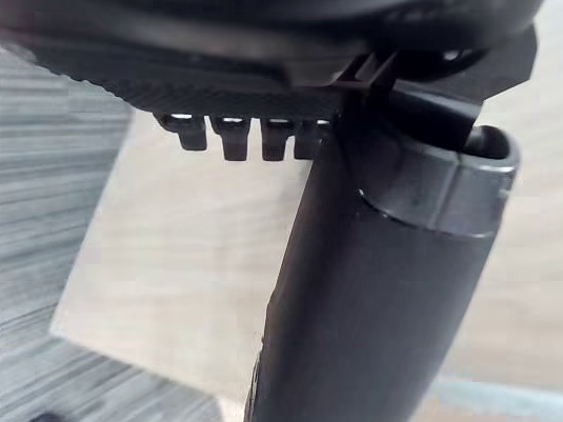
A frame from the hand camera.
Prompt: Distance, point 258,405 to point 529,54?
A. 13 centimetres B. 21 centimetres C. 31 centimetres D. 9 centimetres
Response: D

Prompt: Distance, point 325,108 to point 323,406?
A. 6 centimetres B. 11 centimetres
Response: A

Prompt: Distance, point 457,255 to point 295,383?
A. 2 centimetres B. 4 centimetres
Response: B

